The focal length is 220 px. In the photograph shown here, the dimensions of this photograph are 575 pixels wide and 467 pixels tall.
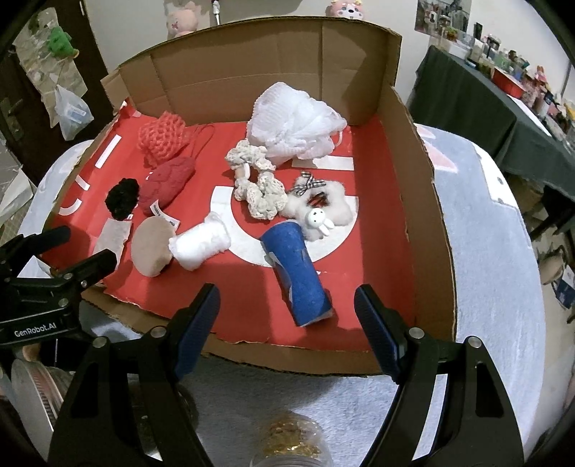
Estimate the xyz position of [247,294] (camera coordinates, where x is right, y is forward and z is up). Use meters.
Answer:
(-0.028, 0.156, -0.047)

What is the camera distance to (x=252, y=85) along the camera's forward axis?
0.726 feet

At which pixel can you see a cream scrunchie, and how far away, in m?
[256, 186], 0.173 m

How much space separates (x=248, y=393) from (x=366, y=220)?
0.540 feet

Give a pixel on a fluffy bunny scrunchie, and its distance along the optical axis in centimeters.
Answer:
(320, 211), 16.6 centimeters

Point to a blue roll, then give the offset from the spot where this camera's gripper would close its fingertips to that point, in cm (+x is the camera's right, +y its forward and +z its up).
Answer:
[298,273], offset (0.7, 1.7, 0.8)

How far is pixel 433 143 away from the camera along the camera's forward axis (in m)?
0.235

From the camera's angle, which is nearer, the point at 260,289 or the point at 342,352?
the point at 342,352

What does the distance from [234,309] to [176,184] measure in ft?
0.427

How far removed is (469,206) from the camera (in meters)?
0.184

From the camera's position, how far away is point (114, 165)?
0.218 m

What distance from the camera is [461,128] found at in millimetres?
553

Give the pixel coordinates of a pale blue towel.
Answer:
(496, 252)

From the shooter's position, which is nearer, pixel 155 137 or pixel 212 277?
pixel 212 277

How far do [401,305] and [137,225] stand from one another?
248 mm

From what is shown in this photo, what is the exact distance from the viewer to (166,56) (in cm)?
17.9

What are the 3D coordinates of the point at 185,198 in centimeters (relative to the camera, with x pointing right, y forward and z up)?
(-10.0, 20.6, 3.2)

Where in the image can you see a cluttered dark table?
(484, 104)

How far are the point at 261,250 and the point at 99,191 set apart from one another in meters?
0.223

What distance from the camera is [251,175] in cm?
20.2

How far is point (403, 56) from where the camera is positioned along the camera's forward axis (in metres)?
0.703

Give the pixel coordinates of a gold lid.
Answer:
[291, 441]
